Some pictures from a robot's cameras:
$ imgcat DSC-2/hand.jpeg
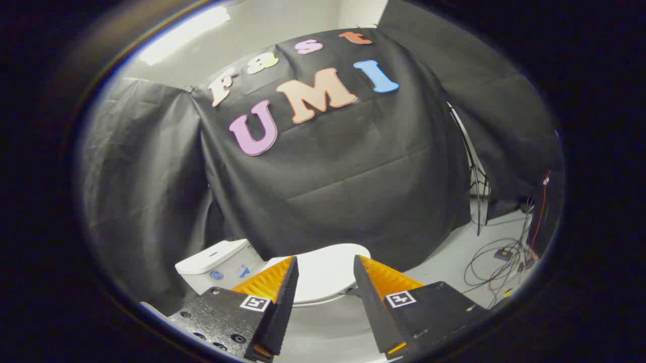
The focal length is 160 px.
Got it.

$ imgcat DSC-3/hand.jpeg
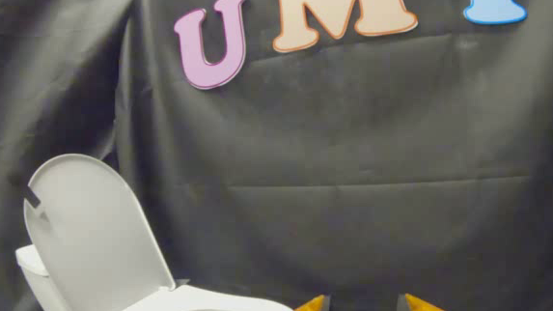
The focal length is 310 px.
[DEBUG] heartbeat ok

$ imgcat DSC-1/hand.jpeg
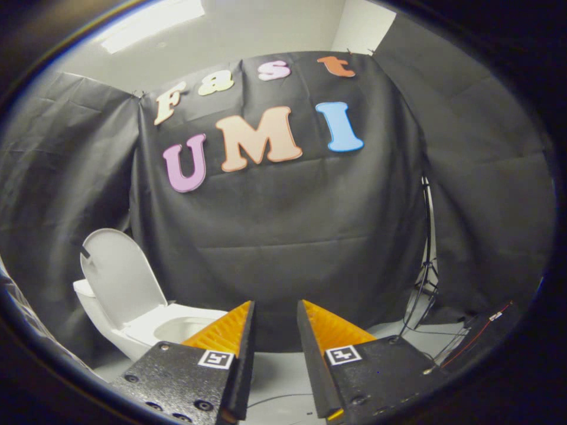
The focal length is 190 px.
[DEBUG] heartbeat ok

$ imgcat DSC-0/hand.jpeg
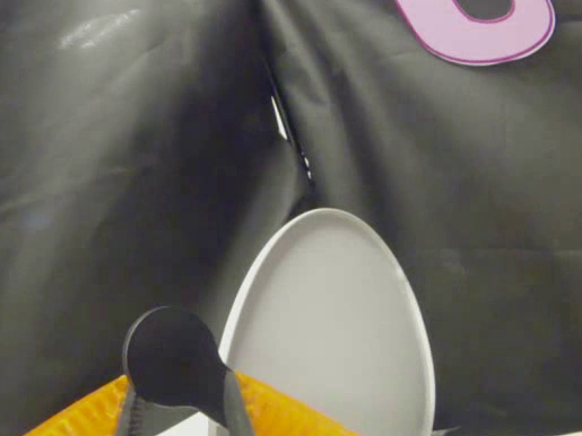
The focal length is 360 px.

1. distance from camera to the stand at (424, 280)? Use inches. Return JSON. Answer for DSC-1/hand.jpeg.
{"answer_in": 26.9}
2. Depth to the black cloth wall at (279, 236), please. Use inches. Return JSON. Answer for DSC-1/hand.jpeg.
{"answer_in": 32.3}
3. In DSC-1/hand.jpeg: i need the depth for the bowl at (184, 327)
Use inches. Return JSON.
{"answer_in": 23.6}
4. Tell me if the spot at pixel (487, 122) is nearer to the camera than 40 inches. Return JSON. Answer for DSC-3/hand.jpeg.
{"answer": true}
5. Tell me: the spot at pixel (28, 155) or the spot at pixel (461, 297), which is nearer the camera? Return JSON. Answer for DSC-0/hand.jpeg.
{"answer": "spot at pixel (28, 155)"}
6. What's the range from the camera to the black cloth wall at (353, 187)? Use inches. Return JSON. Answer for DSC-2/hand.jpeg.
{"answer_in": 32.2}
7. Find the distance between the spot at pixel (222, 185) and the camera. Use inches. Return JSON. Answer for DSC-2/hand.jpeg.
{"answer_in": 34.7}
